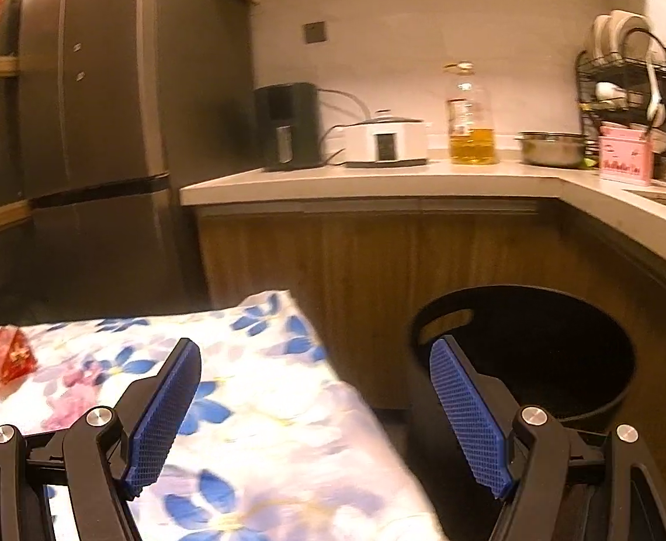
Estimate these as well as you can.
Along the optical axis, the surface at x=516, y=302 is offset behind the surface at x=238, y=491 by 149 mm.
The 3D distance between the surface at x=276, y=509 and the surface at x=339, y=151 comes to 1239 mm.
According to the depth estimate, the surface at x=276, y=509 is 216 mm from the camera.
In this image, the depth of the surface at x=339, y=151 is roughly 1291 mm.
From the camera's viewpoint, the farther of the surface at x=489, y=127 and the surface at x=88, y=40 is the surface at x=489, y=127.
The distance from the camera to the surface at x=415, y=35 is 1135 mm.
